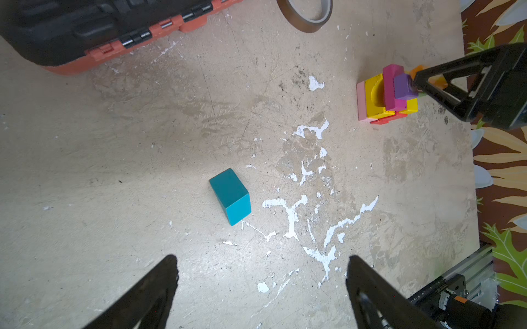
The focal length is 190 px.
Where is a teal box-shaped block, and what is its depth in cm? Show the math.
Position in the image: (230, 196)
Edge pixels: (221, 172), (244, 218)
Apparent span = √((244 - 221)² + (218 - 172)²) = 51 px
True span ≈ 5.7 cm
Depth = focal length × true span / apparent span = 190 × 5.7 / 51 = 21.2 cm
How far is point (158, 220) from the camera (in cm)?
18.9
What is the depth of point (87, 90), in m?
0.169
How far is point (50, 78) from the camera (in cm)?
15.9
